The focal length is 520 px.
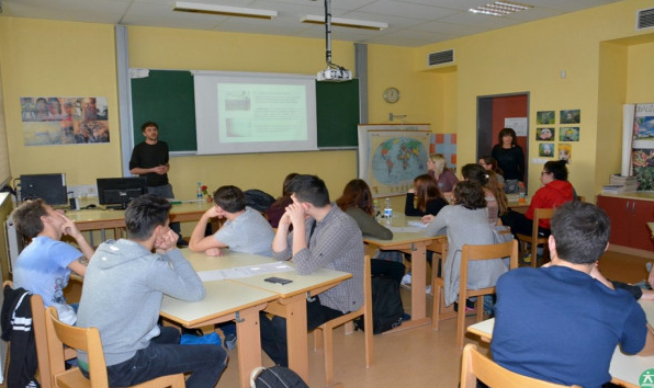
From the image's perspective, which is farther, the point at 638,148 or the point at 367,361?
the point at 638,148

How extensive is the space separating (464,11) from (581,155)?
2.46 m

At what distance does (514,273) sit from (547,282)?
0.44ft

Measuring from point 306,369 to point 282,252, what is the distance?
2.51 ft

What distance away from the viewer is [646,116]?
673 centimetres

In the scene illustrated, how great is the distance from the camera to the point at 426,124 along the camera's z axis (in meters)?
9.45

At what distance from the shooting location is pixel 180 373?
2.52 metres

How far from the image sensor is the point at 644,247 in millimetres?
6488

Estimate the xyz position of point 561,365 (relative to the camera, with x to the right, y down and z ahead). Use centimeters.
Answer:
(77, 57, 170)

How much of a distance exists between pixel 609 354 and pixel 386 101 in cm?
769

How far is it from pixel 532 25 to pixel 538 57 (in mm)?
457

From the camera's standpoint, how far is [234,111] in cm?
767

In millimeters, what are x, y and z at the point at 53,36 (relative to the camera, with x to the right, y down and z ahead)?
(-3446, -1982, 6532)

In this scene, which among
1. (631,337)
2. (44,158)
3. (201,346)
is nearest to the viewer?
(631,337)

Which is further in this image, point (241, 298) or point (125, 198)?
point (125, 198)

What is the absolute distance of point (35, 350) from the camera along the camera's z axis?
8.89 ft

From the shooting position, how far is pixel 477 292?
12.6ft

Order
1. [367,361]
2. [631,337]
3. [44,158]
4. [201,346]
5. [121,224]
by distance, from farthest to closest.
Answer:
[44,158] → [121,224] → [367,361] → [201,346] → [631,337]

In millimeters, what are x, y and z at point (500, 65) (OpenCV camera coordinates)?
(2630, -1949, 7802)

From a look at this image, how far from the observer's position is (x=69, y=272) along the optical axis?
291cm

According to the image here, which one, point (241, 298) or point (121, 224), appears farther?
point (121, 224)

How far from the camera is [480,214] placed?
13.0ft

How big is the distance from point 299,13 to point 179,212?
293 cm
